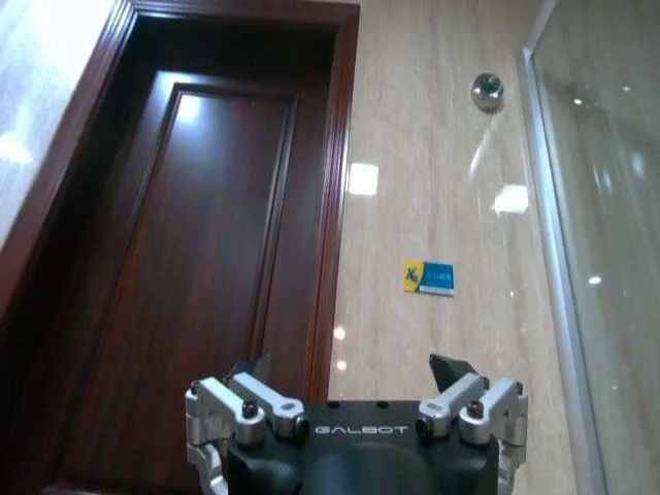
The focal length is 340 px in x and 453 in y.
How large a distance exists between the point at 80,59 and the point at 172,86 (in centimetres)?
28.0

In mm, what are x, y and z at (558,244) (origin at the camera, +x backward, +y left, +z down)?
(-824, -552, -22)

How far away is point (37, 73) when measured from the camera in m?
1.060

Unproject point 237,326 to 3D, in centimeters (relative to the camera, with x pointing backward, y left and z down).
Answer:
(-89.2, 26.2, 14.1)

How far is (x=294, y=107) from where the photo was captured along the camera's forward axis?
112.5 centimetres

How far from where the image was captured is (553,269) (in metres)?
0.816

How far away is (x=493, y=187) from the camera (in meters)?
0.913

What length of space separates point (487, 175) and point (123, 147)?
1.131 m

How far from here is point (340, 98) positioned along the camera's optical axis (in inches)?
38.93

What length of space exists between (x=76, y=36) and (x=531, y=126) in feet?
4.857

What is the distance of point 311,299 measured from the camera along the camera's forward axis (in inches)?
30.95

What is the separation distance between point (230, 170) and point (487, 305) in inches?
31.33

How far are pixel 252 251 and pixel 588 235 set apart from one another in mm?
870

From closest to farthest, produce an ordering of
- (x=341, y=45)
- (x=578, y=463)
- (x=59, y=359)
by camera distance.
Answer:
(x=578, y=463) < (x=59, y=359) < (x=341, y=45)

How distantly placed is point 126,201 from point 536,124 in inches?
48.96

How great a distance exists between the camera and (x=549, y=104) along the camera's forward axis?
98.2 centimetres

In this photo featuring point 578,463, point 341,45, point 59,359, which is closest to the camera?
point 578,463

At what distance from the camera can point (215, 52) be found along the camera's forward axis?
1.161m

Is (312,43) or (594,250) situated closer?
(594,250)

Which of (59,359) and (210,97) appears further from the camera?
(210,97)

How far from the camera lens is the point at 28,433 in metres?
0.803

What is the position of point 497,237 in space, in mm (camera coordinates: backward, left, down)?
(-861, -419, -36)
